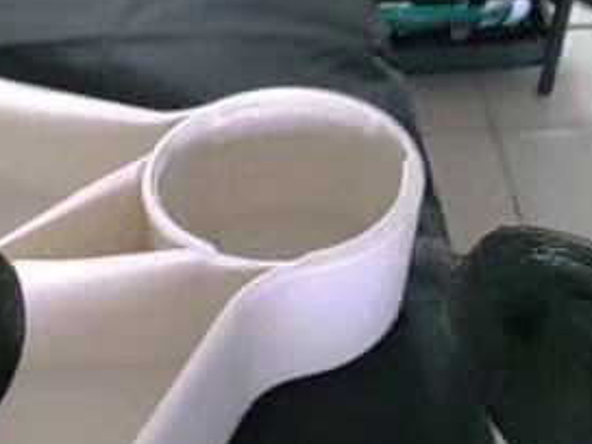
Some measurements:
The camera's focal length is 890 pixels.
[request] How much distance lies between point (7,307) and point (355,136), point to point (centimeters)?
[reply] The distance is about 11.3 cm.
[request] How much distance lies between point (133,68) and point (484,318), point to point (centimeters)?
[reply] The distance is about 21.3 cm.
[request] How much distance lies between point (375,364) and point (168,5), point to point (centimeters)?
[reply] The distance is about 18.5 cm.
